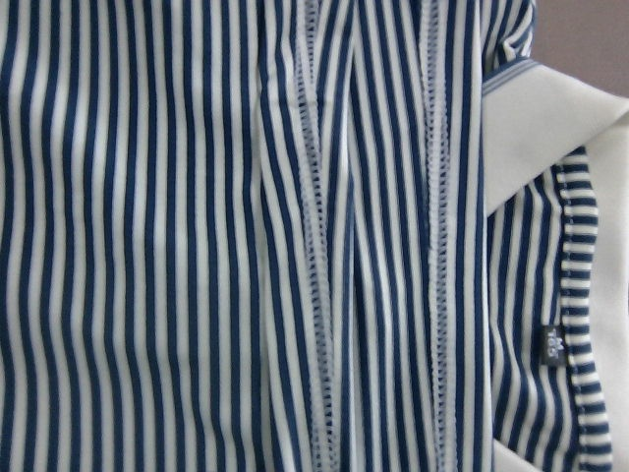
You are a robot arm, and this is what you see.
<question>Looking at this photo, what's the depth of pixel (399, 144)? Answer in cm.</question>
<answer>15.7 centimeters.</answer>
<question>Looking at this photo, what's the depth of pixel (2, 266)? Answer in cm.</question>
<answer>13.5 centimeters.</answer>
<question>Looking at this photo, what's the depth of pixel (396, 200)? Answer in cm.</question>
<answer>15.5 centimeters.</answer>
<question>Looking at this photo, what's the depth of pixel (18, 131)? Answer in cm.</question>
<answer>13.7 centimeters.</answer>
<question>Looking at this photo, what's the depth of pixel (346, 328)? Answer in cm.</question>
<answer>14.4 centimeters.</answer>
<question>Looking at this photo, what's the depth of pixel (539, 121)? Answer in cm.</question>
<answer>16.2 centimeters.</answer>
